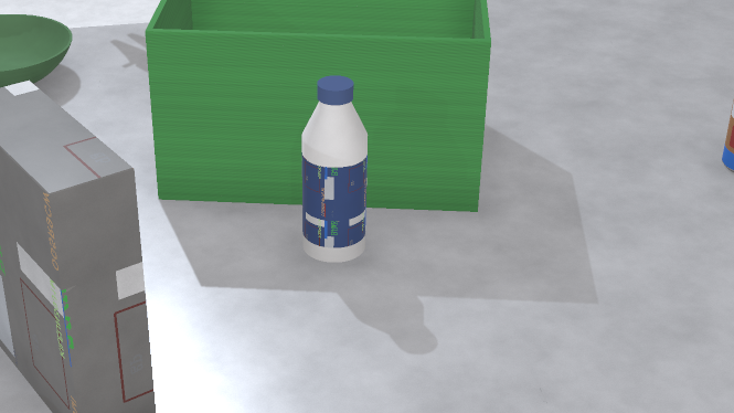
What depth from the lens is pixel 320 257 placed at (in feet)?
3.475

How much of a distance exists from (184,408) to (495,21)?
0.810 metres

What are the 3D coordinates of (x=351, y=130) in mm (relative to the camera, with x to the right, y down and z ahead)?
(-13, -62, 1006)

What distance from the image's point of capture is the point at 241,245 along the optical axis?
1079 millimetres

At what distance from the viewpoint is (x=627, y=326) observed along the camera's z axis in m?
0.988

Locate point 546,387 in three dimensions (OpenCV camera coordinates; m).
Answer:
(0.135, 0.135, 0.919)

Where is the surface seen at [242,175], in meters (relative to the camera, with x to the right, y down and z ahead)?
(-0.116, -0.029, 1.128)

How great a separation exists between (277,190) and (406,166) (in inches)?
4.84

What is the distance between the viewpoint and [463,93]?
1077 mm

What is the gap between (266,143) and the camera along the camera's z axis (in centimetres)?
111.0

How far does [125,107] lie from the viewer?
1.312m

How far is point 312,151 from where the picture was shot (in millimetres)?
1011

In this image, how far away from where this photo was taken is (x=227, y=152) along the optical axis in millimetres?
1117

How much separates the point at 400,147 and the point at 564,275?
0.616 ft

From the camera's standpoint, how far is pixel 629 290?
3.384 ft
